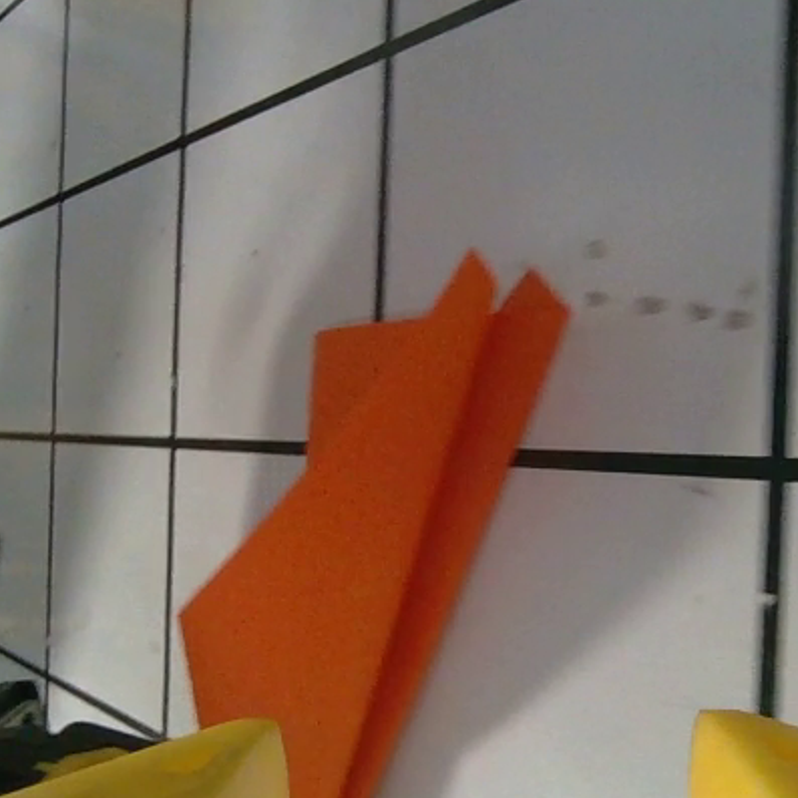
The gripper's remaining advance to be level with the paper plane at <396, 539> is eight centimetres.
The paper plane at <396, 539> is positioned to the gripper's left.
